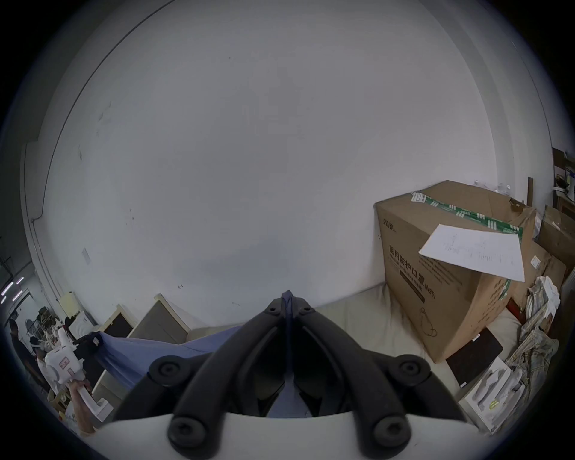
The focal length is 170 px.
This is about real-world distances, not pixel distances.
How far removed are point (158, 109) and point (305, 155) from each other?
0.851m

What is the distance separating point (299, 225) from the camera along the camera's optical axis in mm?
799

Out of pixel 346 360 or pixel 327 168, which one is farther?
pixel 327 168

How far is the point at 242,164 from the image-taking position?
0.704 metres

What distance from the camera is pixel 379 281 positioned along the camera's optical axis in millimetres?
906

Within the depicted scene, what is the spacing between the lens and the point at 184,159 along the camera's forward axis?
2.272ft

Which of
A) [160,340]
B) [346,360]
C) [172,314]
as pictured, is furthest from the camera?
[172,314]

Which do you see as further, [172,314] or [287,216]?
[172,314]

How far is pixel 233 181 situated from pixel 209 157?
168 millimetres

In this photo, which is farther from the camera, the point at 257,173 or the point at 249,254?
the point at 249,254

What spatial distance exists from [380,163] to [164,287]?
152.3 cm

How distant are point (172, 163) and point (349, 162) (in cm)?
86.3

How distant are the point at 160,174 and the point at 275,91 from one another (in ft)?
2.336

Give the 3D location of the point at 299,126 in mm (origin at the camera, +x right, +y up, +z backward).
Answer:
(53, 443, -642)

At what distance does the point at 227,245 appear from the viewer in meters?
0.843

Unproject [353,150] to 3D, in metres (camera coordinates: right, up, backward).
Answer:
(0.294, 0.356, -0.669)

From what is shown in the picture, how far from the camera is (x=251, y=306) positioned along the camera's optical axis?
3.211 ft

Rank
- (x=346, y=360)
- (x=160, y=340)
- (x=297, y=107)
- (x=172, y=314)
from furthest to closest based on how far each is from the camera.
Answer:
(x=172, y=314) → (x=160, y=340) → (x=297, y=107) → (x=346, y=360)

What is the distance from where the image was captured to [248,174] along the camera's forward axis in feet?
2.366

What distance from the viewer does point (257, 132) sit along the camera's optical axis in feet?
2.149

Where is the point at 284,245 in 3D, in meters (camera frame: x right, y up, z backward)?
(-0.013, -0.074, -0.834)

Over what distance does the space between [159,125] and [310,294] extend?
128.0 centimetres

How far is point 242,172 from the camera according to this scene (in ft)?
2.355
